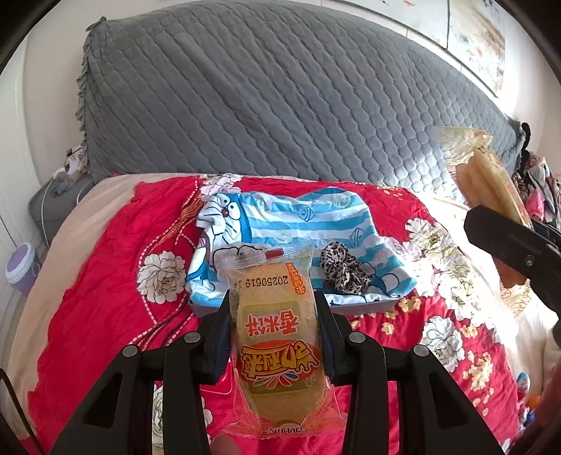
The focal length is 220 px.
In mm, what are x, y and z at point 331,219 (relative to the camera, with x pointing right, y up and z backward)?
(108, 39, -420)

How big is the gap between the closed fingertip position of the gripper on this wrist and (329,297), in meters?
0.165

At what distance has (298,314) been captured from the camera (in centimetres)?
9.1

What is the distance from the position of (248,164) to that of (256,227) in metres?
0.274

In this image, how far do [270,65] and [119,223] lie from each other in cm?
53.9

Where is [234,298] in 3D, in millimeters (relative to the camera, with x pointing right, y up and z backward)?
(-20, -27, -98)

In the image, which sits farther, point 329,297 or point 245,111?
point 245,111

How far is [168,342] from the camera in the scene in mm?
239

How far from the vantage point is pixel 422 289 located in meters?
0.314

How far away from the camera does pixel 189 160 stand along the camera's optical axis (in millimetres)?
569

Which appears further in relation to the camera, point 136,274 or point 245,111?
point 245,111

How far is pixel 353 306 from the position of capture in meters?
0.271

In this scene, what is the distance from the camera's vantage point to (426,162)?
625 millimetres

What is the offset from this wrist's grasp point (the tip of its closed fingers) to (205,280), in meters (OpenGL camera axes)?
(-0.102, -0.023, -0.164)

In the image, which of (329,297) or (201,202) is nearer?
(329,297)

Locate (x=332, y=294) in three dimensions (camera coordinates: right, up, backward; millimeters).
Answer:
(74, -74, -278)

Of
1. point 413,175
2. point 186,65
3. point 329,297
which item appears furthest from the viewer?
point 413,175

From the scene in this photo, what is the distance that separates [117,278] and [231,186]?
1.124ft

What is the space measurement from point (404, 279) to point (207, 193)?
1.425 feet

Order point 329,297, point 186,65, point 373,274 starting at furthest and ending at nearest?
1. point 186,65
2. point 373,274
3. point 329,297

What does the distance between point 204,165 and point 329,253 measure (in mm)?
451

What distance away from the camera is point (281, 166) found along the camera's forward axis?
24.12 inches

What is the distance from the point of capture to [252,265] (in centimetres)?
10.9

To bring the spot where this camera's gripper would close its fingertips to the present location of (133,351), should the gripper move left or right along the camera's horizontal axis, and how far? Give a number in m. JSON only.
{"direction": "left", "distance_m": 0.056}

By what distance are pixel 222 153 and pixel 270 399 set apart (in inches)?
24.06

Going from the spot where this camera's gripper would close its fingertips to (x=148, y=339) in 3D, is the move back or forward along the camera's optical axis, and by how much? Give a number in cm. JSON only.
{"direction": "forward", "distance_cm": 10.0}

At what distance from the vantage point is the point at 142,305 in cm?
26.6
